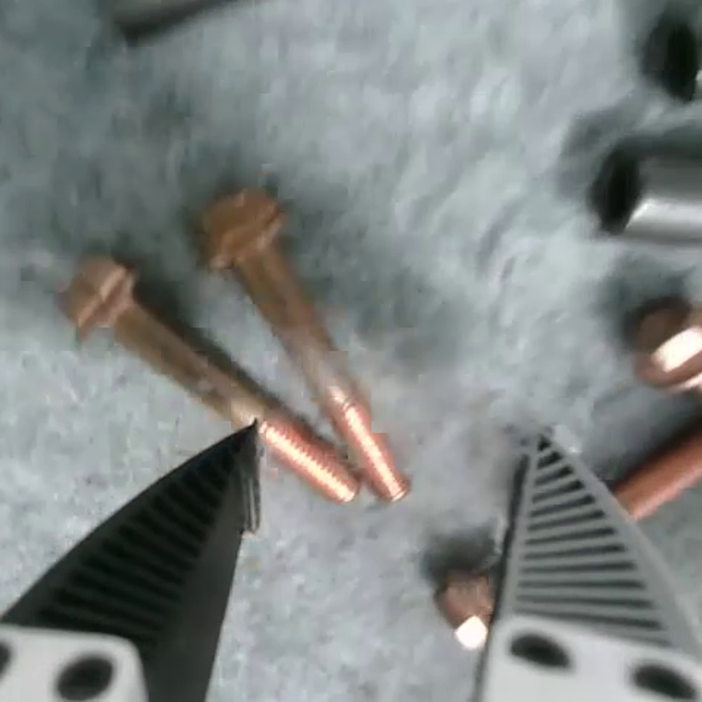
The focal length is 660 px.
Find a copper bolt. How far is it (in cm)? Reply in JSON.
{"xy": [100, 293], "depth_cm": 12.4}
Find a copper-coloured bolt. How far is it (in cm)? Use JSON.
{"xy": [243, 223], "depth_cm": 12.8}
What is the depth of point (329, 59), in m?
0.125
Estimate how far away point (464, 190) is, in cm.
13.1
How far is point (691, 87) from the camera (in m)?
0.116
